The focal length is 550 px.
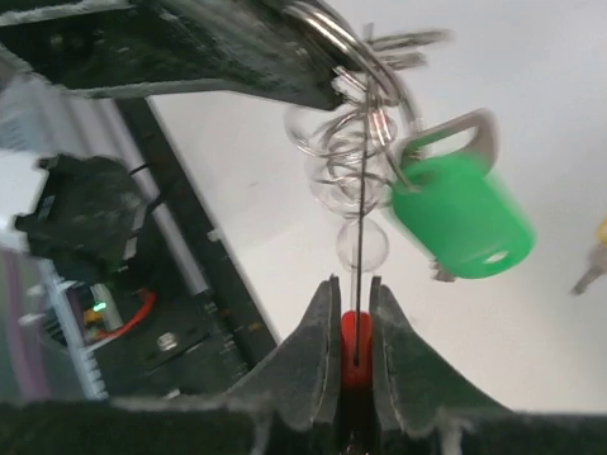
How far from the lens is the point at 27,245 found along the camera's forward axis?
1.330 ft

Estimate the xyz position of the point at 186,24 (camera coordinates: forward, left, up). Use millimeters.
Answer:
(99, 20, 36)

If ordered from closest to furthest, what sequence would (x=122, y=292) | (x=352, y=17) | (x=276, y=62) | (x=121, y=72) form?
(x=276, y=62) → (x=121, y=72) → (x=122, y=292) → (x=352, y=17)

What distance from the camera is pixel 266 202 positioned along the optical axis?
1.771 ft

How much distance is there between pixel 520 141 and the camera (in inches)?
20.08

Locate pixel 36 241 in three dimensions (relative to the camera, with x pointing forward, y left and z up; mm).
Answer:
(400, 184, -10)

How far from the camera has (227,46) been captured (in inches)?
3.87

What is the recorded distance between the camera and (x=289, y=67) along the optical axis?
9.6cm

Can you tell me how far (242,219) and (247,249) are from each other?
0.03 meters

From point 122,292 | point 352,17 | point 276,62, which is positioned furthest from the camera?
point 352,17

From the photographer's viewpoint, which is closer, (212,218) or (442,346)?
(442,346)

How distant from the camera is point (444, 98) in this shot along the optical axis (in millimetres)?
547

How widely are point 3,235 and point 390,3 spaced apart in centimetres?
45.6

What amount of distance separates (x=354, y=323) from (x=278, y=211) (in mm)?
426

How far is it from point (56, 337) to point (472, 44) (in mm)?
502

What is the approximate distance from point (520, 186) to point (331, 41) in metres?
0.44

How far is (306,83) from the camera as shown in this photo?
3.81 inches

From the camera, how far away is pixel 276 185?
54.6 centimetres

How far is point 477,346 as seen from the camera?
442mm

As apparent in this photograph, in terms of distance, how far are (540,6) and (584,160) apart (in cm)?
19.6

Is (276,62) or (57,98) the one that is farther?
(57,98)

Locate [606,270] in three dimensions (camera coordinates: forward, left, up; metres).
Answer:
(0.443, -0.260, -0.037)

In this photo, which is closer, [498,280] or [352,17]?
[498,280]
